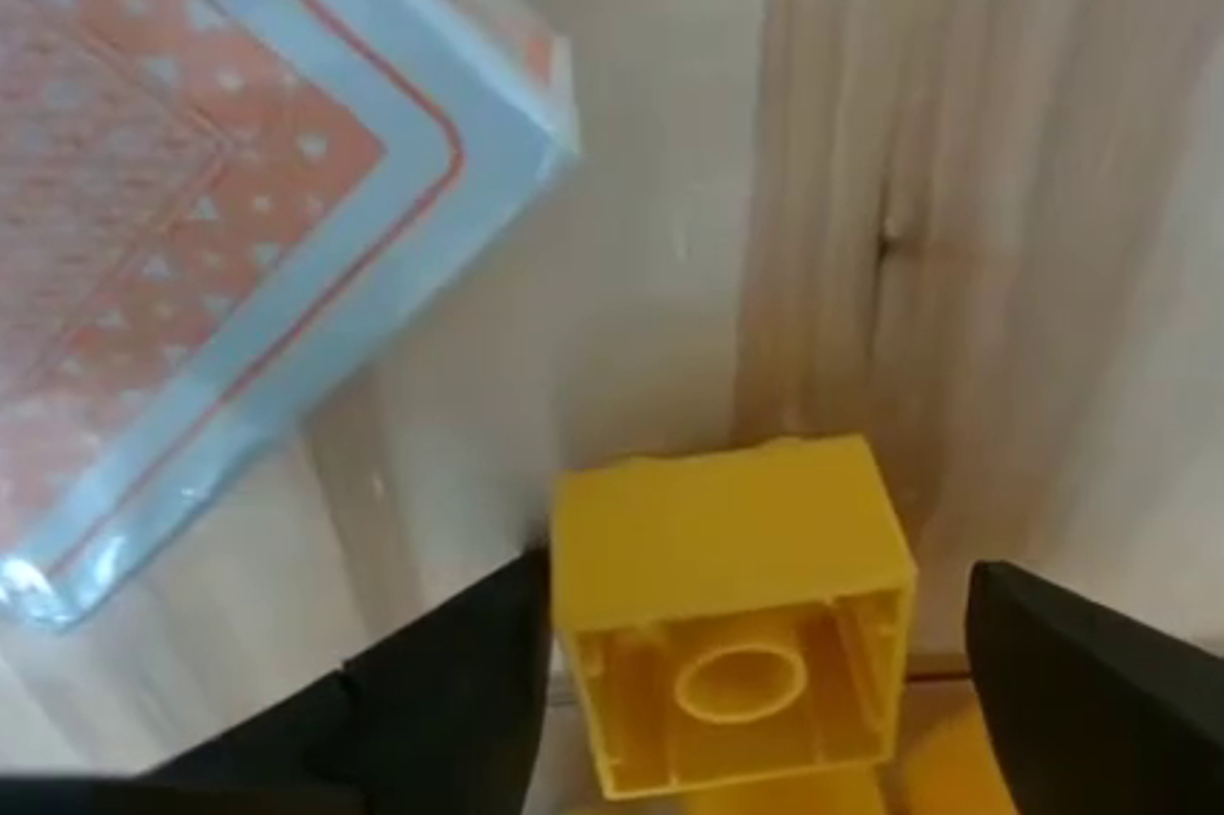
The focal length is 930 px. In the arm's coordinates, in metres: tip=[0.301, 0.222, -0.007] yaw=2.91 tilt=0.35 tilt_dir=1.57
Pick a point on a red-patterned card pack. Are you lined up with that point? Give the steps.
Red-patterned card pack: pixel (80, 208)
Where the gripper would land: (762, 598)
Offset right in the picture ≈ -0.049 m
Offset up in the picture ≈ 0.058 m
Picture right, in the arm's axes = (cos(yaw), sin(yaw)) = (cos(2.91), sin(2.91)) = (-0.973, 0.230)
Picture up, in the arm's axes = (-sin(yaw), cos(yaw)) = (-0.230, -0.973)
Move = offset right · picture right + offset up · picture up = -0.049 · (-0.973, 0.230) + 0.058 · (-0.230, -0.973) = (0.034, -0.068) m
Goal = tip + move = (0.301, 0.222) + (0.034, -0.068) = (0.335, 0.154) m
Distance to move = √(0.034² + (-0.068)²) = 0.076 m
Lined up (within 0.02 m)? 0.076 ≥ 0.02, so no
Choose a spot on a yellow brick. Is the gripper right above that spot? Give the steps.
Yellow brick: pixel (734, 631)
Where the gripper would land: (762, 598)
Offset right in the picture ≈ -0.006 m
Offset up in the picture ≈ 0.013 m, after correcting for the viewing angle (in raw pixels, the point is below the landing spot)
Picture right, in the arm's axes = (cos(yaw), sin(yaw)) = (cos(2.91), sin(2.91)) = (-0.973, 0.230)
Picture up, in the arm's axes = (-sin(yaw), cos(yaw)) = (-0.230, -0.973)
Move = offset right · picture right + offset up · picture up = -0.006 · (-0.973, 0.230) + 0.013 · (-0.230, -0.973) = (0.003, -0.014) m
Goal = tip + move = (0.301, 0.222) + (0.003, -0.014) = (0.304, 0.208) m
Distance to move = √(0.003² + (-0.014)²) = 0.014 m
Lined up (within 0.02 m)? 0.014 < 0.02, so yes
